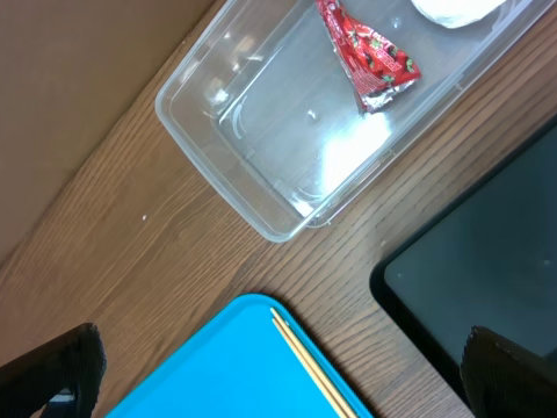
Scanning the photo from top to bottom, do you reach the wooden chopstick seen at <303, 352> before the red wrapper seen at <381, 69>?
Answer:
no
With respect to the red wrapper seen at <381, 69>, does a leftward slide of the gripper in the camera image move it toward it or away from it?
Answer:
away from it
